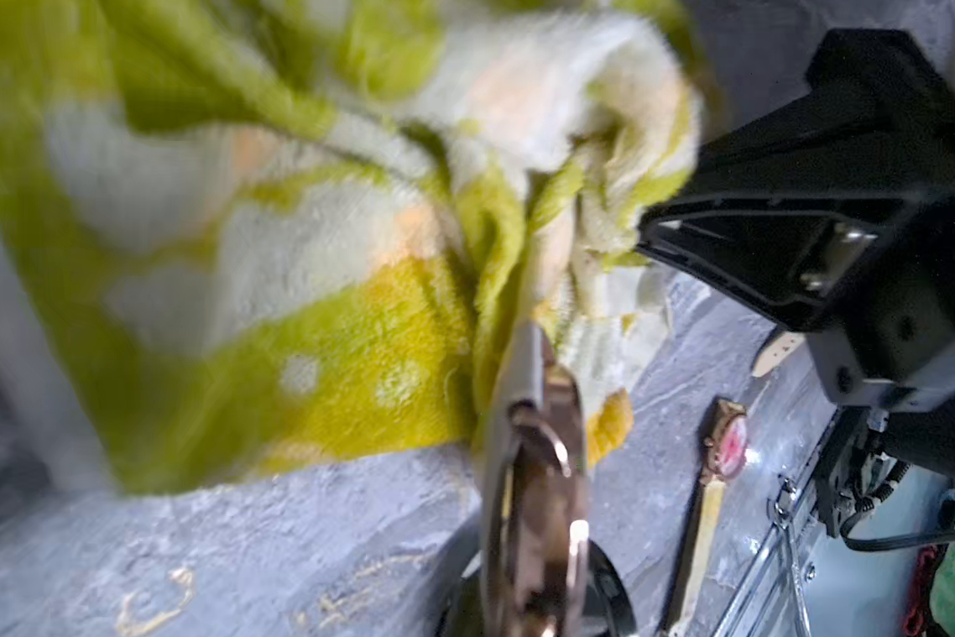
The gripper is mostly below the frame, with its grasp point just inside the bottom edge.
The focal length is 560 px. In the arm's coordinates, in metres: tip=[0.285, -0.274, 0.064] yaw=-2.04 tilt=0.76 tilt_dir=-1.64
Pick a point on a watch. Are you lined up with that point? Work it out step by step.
Watch: pixel (536, 507)
Spot straight below the gripper: (355, 472)
Offset right in the image ≈ -0.012 m (measured in the arm's xy plane; from this camera angle, the point appears right of the landing spot)
Offset up in the image ≈ 0.030 m (measured in the arm's xy plane; from this camera angle, the point appears below the landing spot)
Image right, in the arm's axes = (cos(yaw), sin(yaw)) = (cos(-2.04), sin(-2.04)) = (-0.452, -0.892)
Image up, in the arm's axes = (-sin(yaw), cos(yaw)) = (0.892, -0.452)
Move = offset right × image right + offset up × image up = -0.012 × (-0.452, -0.892) + 0.030 × (0.892, -0.452) = (0.032, -0.003) m
Target = tip + move = (0.285, -0.274) + (0.032, -0.003) = (0.317, -0.277) m
Length of the move = √(0.032² + (-0.003)²) = 0.032 m
Lined up (within 0.02 m)? 0.032 ≥ 0.02, so no
